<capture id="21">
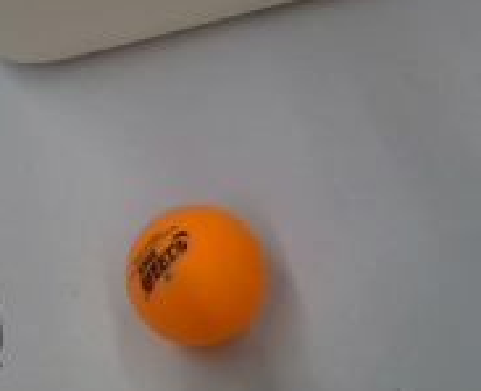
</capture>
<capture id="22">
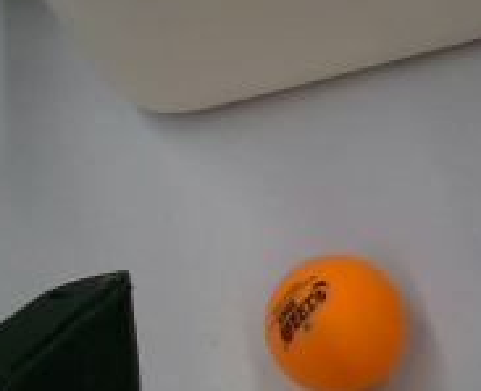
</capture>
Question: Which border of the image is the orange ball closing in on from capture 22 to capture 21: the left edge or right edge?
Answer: Left edge

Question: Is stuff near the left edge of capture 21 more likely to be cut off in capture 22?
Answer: No

